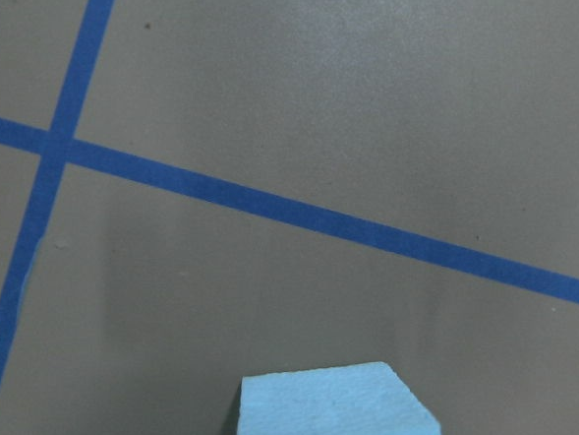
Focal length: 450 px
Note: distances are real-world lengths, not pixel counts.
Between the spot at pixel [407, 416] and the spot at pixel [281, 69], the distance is 13.3 centimetres.
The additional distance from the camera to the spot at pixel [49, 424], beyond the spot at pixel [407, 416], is 4.4 centimetres.
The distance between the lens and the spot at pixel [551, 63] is 18.9 centimetres.
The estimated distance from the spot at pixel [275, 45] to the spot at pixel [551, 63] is 11.6 centimetres.
